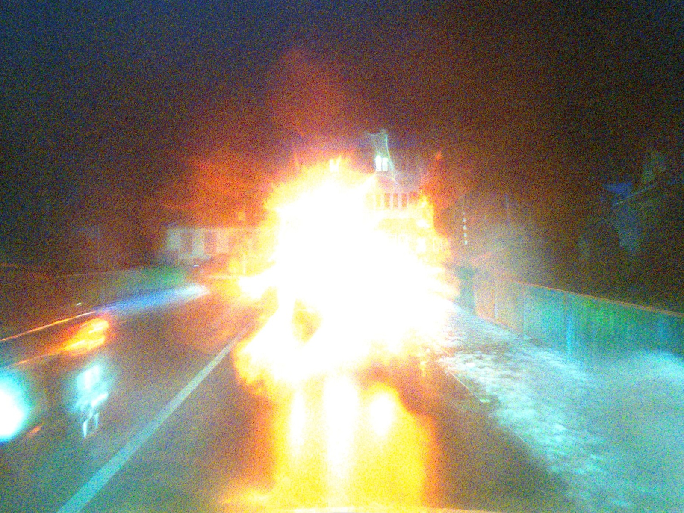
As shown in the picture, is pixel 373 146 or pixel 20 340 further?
pixel 373 146

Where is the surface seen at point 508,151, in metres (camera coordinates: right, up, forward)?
(5.45, 3.27, 22.51)

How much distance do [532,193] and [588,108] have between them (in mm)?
2915

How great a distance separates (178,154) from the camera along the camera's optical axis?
7860cm

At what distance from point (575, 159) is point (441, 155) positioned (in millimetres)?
4585

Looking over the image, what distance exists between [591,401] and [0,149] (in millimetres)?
26588

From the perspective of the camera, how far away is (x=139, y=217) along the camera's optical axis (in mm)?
76421

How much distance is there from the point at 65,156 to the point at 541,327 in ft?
91.4

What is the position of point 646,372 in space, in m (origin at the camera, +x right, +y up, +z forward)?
(3.17, -1.15, 7.20)

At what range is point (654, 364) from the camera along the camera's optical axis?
703cm

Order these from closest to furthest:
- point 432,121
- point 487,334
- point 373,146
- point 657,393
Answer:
point 657,393, point 487,334, point 432,121, point 373,146

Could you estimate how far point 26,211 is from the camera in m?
28.4

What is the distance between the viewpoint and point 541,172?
24.6 meters

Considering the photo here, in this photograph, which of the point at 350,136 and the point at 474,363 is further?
the point at 350,136

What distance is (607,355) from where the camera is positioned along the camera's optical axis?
27.3 feet

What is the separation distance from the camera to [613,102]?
2045cm

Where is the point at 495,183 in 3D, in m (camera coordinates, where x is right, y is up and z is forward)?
(5.86, 2.65, 26.37)

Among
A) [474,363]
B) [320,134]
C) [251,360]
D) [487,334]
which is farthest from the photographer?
[320,134]

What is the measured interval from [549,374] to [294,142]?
187ft

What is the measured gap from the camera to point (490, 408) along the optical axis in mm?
7035

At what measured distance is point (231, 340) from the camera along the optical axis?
40.2ft

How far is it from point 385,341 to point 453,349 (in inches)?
40.1

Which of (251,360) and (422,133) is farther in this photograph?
(422,133)
